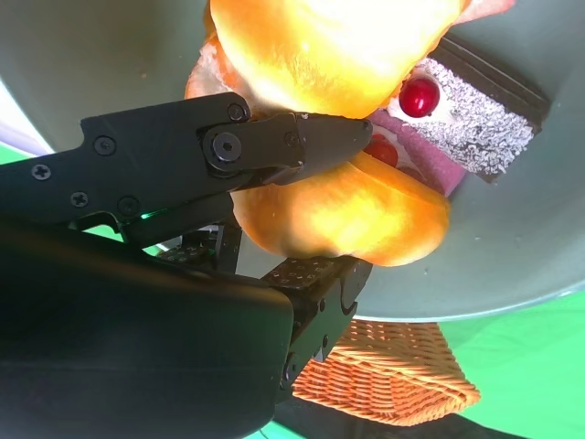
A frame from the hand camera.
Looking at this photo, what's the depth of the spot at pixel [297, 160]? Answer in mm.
115 mm

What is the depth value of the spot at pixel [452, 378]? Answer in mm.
239 mm

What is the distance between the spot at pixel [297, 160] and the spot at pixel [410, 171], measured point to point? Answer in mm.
62 mm

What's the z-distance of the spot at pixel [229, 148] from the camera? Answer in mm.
101 mm

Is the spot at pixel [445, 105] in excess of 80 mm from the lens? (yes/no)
yes

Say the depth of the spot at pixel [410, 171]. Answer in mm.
152 mm

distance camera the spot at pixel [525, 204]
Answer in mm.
138 mm

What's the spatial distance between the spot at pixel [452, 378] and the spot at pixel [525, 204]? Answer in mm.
153 mm

